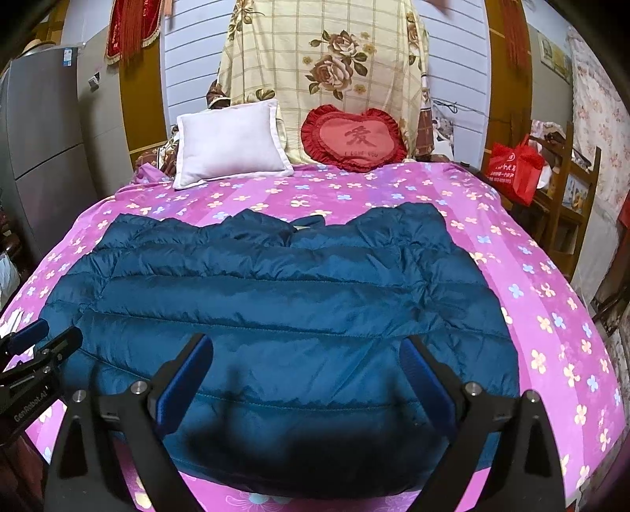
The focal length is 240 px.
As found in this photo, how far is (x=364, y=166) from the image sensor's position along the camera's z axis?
0.877 metres

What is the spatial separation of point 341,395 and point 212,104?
107.4cm

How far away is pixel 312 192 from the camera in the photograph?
1.984 ft

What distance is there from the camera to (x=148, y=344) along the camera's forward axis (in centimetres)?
15.3

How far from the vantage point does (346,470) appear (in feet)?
0.334

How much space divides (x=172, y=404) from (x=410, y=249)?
0.244 metres

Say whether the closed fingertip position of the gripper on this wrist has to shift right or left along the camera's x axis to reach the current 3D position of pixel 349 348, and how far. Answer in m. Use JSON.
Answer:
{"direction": "right", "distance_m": 0.030}

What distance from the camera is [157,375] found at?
2.86 inches

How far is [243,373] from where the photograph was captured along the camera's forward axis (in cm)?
14.2

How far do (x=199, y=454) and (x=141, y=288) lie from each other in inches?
6.45

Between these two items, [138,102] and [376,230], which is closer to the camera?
[376,230]

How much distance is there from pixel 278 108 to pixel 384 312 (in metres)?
0.980

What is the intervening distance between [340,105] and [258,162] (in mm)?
493

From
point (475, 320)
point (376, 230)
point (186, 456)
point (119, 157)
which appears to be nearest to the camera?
point (186, 456)

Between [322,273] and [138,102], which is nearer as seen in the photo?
[322,273]

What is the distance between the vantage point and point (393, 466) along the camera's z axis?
10.0 centimetres

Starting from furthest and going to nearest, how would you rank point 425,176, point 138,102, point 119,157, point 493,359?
point 119,157
point 138,102
point 425,176
point 493,359

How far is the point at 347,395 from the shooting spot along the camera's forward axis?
0.135 meters

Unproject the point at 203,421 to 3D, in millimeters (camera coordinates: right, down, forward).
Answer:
(-63, 95, 119)

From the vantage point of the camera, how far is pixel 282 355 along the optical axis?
0.152 m

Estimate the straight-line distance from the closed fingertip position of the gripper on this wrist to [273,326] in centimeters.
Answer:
4.6

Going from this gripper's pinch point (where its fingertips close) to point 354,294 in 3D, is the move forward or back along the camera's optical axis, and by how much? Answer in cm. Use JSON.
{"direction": "forward", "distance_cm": 6.1}

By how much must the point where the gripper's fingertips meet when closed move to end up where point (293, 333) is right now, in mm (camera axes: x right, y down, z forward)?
(-8, 9, 36)

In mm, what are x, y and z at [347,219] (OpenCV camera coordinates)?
(90, -102, 485)

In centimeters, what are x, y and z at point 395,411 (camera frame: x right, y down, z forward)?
(5.8, 9.0, 12.6)

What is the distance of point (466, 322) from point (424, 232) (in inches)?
4.62

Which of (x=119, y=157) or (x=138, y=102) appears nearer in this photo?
(x=138, y=102)
